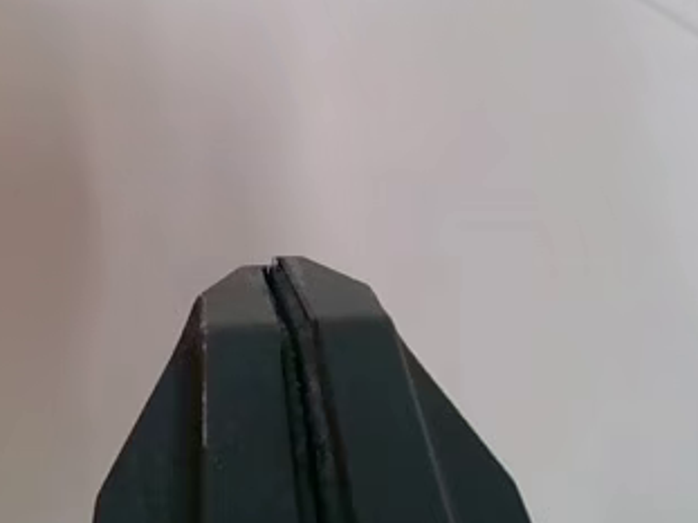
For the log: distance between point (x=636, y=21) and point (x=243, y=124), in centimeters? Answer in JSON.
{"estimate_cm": 12.3}
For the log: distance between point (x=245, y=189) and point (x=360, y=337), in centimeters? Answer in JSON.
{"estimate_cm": 11.6}
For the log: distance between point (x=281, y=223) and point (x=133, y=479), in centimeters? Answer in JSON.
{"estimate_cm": 12.2}
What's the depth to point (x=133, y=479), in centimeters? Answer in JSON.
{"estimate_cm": 6.2}
